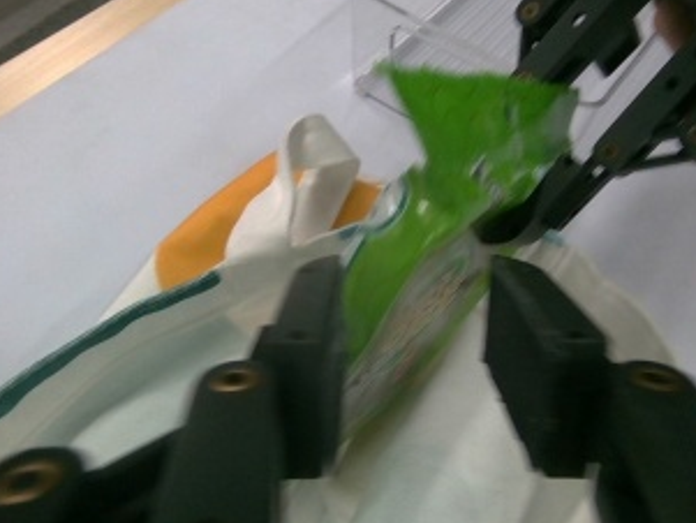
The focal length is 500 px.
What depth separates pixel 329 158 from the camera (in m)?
0.221

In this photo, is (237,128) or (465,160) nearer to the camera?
(465,160)

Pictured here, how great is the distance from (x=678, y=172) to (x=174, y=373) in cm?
31.5

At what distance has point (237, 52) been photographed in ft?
1.189

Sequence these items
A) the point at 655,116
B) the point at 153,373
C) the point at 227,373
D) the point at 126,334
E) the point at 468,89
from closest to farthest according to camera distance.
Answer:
the point at 227,373 < the point at 468,89 < the point at 655,116 < the point at 126,334 < the point at 153,373

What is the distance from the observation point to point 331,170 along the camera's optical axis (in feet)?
0.749

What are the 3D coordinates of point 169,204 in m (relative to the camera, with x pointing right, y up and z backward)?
(-0.105, 0.033, -0.301)

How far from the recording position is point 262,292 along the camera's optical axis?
20.3cm

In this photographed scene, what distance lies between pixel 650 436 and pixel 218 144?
1.001 ft

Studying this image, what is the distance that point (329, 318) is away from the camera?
0.279ft

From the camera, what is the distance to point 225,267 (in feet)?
0.592

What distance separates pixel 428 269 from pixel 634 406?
0.277ft

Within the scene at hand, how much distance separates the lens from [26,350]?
259 mm

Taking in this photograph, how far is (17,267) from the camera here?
0.282 meters

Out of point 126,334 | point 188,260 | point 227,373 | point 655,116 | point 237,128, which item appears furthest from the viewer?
point 237,128

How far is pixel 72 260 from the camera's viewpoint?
0.283m

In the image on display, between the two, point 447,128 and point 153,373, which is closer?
point 447,128

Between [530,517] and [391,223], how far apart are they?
0.464ft

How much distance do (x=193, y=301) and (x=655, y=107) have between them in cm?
16.4

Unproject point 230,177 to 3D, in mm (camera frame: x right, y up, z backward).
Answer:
(-72, 51, -310)

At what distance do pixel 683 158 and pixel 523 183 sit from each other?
0.046m

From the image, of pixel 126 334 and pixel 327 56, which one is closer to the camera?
pixel 126 334

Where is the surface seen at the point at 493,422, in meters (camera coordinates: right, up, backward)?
(0.063, -0.069, -0.213)
